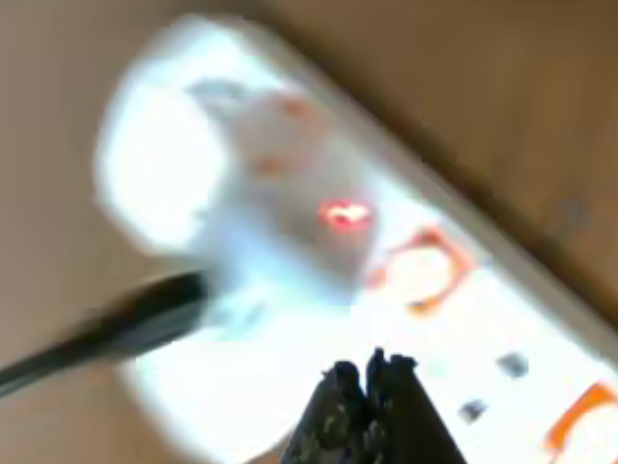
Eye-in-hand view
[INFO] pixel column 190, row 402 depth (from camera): 18.5 cm
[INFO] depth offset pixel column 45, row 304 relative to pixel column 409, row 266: 14.6 cm
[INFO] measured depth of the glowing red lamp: 18.5 cm
